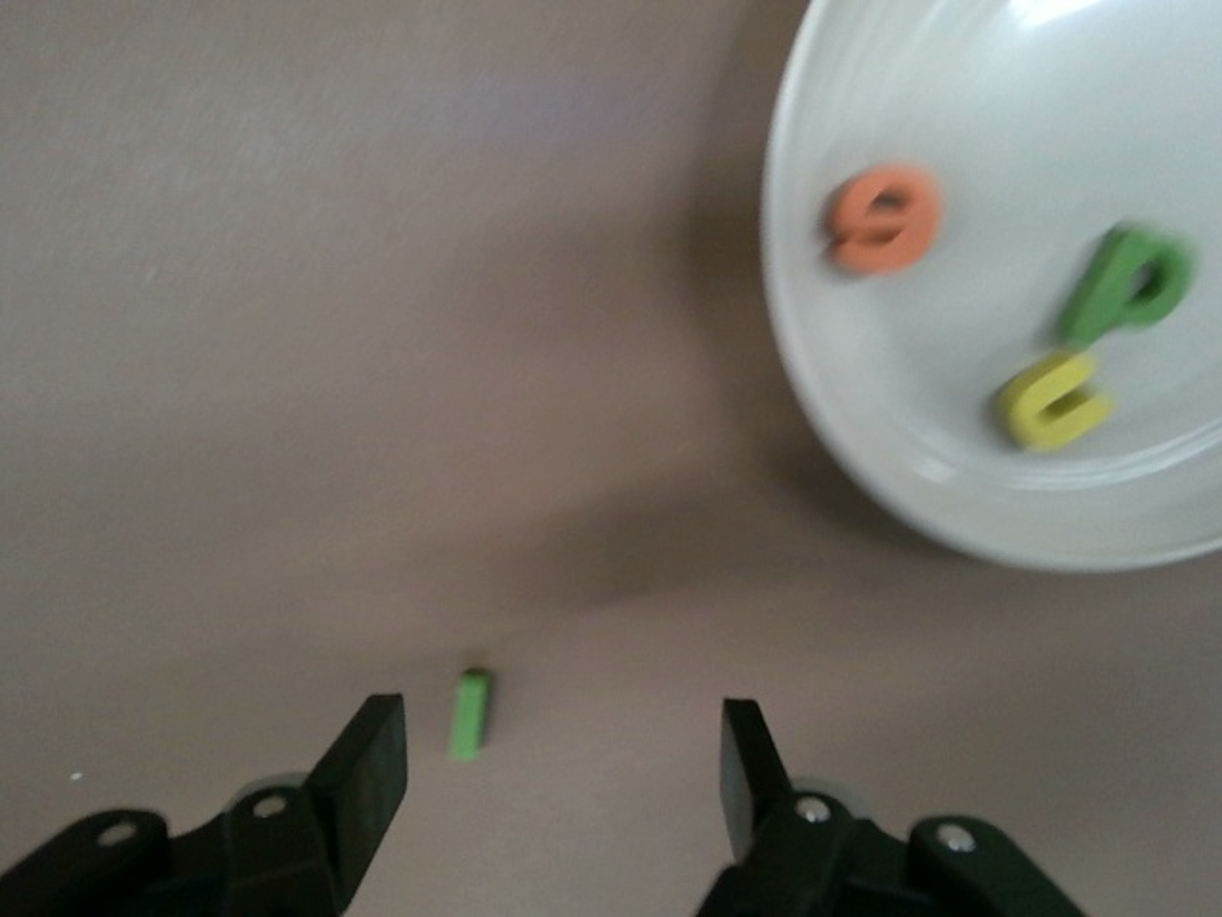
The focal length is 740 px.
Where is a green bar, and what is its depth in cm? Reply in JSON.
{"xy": [472, 696], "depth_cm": 23.5}
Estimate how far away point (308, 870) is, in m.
0.093
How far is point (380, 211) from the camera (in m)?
0.188
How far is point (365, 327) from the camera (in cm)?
19.8
